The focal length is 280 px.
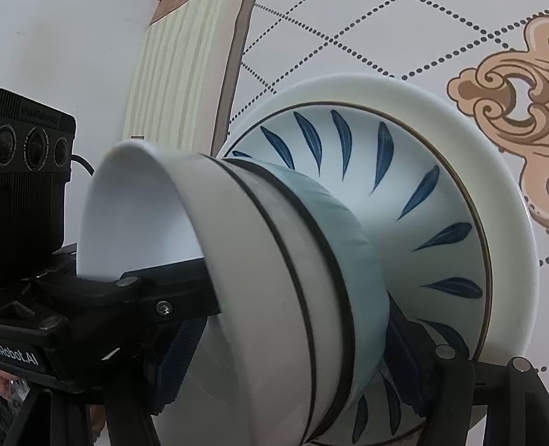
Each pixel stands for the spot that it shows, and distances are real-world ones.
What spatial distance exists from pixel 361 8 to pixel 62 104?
0.512 m

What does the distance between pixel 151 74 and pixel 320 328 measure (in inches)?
19.13

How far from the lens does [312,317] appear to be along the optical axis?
0.065 meters

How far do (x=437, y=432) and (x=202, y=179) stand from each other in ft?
0.277

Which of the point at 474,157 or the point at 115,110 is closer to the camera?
the point at 474,157

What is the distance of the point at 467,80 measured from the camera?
104 millimetres

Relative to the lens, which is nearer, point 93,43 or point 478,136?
point 478,136

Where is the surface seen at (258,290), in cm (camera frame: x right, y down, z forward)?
(-0.3, 1.4, 5.9)

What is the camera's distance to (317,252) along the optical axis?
74 millimetres

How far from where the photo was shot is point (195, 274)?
81mm

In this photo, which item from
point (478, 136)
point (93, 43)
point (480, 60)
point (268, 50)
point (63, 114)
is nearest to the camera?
point (478, 136)

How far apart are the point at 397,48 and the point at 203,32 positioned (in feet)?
0.840

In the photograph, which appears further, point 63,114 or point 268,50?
point 268,50

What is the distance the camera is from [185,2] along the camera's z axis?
1.072 feet

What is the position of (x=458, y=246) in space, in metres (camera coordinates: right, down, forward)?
(0.069, 0.009, 0.090)

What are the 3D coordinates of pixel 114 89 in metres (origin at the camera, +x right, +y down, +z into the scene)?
(-0.315, -0.258, 0.443)

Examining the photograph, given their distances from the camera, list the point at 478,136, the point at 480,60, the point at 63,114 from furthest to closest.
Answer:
1. the point at 63,114
2. the point at 480,60
3. the point at 478,136

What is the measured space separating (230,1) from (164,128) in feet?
0.622

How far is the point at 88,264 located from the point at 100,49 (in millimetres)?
508

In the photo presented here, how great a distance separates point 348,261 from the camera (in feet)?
0.264

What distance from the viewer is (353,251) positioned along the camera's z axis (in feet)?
0.278

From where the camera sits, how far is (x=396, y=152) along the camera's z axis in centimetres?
10.7

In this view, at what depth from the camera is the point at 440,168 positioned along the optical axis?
0.087 metres
